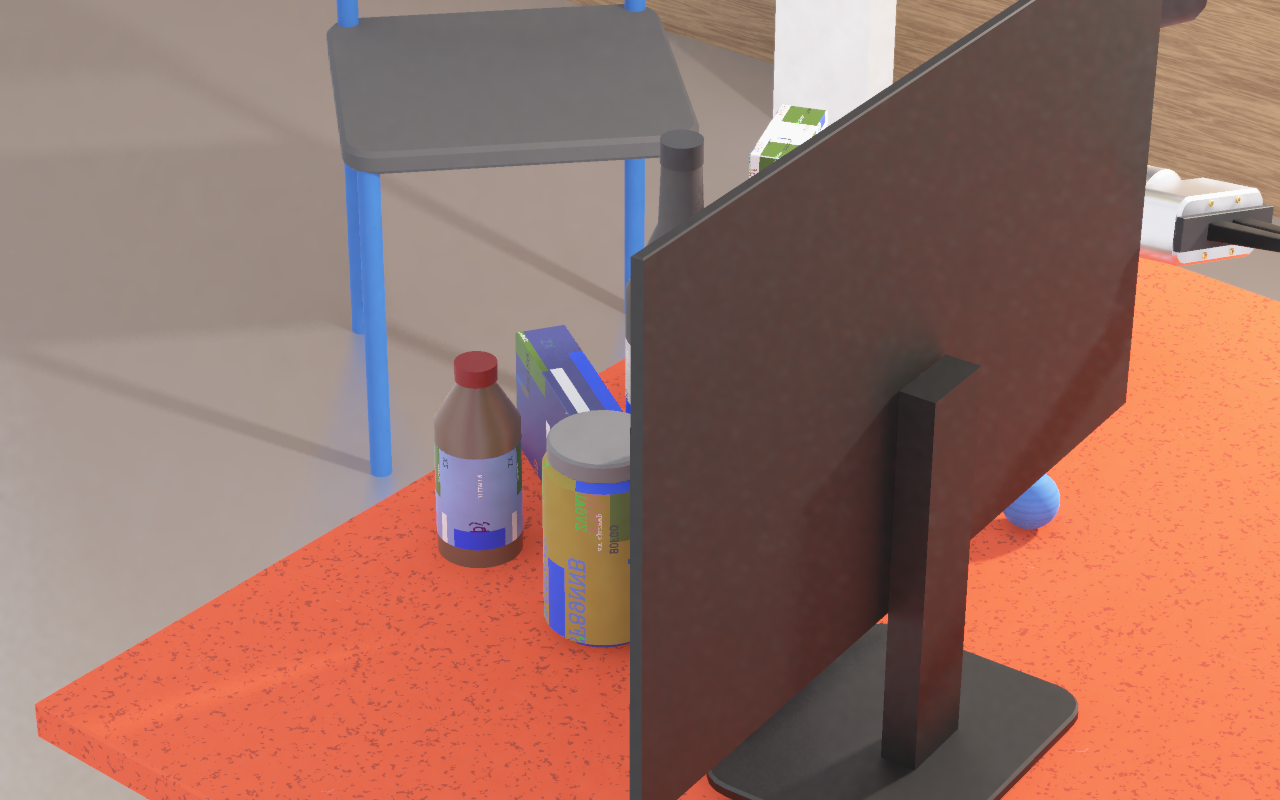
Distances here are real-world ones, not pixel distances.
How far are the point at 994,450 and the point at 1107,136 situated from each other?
215 mm

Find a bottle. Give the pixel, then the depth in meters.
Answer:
[478, 468], 2.221 meters

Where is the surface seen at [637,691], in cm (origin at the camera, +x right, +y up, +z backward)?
(-0.1, -16.0, -176.6)

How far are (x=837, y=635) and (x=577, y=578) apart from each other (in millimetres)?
255

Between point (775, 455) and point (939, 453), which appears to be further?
point (939, 453)

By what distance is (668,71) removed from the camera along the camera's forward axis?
4.090m

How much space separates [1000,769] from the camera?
2.044 meters

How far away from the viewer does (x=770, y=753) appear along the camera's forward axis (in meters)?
2.058

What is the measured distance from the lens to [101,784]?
355.2cm

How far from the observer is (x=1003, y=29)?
1.897 m

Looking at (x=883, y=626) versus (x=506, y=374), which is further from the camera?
(x=506, y=374)

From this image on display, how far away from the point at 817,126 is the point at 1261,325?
409mm

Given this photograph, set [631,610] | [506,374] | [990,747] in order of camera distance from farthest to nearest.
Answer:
[506,374], [990,747], [631,610]

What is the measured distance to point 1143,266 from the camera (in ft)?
8.727

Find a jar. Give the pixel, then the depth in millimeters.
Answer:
(587,528), 2125 millimeters

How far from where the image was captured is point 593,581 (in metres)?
2.145

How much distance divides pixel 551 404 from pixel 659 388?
0.622m

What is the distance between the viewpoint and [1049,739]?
81.64 inches

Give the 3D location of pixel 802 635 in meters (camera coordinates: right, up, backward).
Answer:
(0.097, -0.140, -1.911)
